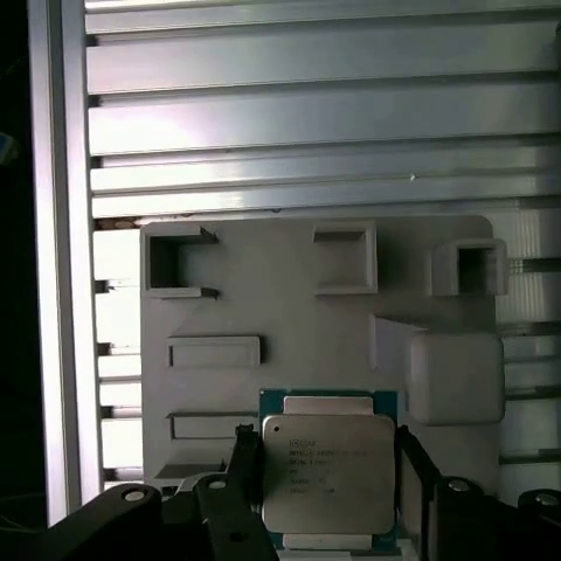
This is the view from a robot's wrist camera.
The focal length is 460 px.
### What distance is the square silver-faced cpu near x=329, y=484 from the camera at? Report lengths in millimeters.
~147 mm.

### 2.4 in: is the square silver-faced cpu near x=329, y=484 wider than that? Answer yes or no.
No.

